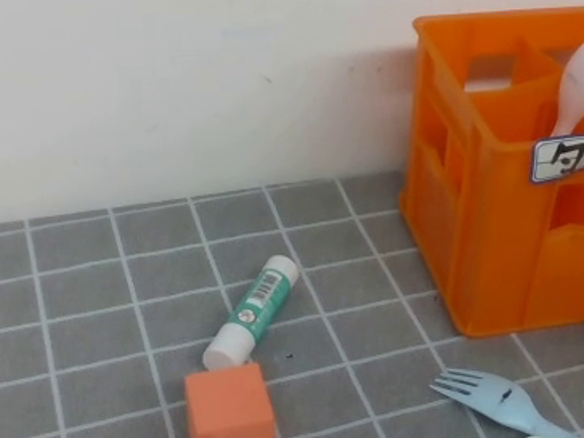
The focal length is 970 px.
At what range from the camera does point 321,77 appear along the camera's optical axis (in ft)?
2.061

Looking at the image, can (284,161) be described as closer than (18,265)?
No

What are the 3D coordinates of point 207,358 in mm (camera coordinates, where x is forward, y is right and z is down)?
(516, -44, 74)

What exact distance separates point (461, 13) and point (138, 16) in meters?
0.203

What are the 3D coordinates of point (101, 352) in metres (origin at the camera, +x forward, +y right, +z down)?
(0.542, -0.104, 0.073)

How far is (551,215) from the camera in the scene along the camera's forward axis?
49.7cm

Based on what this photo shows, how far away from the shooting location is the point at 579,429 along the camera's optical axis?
19.65 inches

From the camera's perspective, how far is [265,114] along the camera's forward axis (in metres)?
0.637

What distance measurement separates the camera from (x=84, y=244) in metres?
0.618

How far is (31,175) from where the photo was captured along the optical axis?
62.3 centimetres

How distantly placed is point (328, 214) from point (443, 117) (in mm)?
130

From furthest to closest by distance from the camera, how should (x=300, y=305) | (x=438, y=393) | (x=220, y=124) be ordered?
(x=220, y=124) > (x=300, y=305) > (x=438, y=393)

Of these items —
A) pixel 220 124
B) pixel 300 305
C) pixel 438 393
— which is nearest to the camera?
pixel 438 393

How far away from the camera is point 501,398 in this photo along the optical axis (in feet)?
1.644

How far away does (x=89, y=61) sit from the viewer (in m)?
0.583

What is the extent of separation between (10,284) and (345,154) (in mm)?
235

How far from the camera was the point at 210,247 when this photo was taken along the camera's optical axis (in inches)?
24.26

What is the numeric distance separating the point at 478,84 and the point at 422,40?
0.075m

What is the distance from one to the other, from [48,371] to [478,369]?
0.764 ft

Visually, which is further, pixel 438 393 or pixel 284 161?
pixel 284 161

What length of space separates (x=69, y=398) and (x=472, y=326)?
0.222m

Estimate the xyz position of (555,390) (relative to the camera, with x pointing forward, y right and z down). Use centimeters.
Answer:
(52.1, 14.4, 9.4)

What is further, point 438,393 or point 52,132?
point 52,132
